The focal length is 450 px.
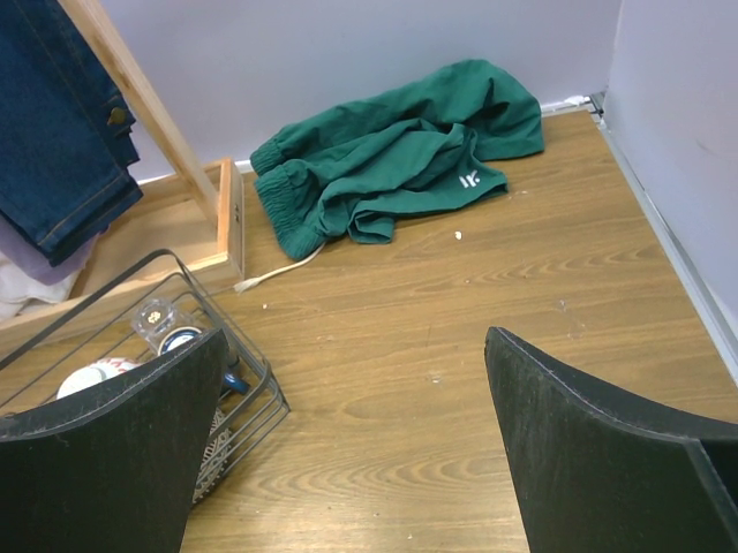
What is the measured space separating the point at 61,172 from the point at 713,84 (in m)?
0.70

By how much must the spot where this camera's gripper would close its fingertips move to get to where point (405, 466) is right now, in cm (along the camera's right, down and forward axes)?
(3.8, 15.8, 27.8)

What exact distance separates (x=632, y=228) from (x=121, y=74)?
0.60 metres

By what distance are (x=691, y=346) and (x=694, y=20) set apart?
13.45 inches

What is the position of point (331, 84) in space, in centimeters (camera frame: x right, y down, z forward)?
(-6.3, -30.1, 69.8)

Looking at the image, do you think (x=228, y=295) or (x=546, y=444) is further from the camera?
(x=228, y=295)

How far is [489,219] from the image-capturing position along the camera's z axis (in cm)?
59.4

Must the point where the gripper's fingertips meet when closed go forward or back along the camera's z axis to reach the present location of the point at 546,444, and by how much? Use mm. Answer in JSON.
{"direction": "back", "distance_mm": 53}

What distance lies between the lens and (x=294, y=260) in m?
0.62

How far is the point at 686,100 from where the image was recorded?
50.3 cm

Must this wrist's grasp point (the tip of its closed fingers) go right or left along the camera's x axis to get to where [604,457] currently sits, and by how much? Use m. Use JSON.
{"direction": "right", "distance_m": 0.043}

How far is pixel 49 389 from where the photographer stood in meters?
0.58

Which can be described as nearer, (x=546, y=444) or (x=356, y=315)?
(x=546, y=444)

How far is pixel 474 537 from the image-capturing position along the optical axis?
379mm

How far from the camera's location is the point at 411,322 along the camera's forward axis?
524 millimetres

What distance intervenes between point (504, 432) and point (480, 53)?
67.0cm

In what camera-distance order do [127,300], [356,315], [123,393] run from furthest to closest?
[127,300], [356,315], [123,393]

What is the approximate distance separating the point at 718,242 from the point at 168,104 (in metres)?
0.77

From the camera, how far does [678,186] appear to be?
545 millimetres

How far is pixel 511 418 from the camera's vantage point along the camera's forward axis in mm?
120

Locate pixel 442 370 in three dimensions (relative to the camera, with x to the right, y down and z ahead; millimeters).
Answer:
(74, 97, 479)

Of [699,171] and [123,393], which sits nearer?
[123,393]

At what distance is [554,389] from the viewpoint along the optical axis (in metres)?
0.09

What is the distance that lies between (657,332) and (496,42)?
46.2cm

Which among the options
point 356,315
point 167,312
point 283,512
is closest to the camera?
point 283,512

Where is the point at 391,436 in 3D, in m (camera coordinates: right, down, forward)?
(0.019, 0.155, 0.447)

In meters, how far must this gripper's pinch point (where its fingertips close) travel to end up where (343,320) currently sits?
0.40
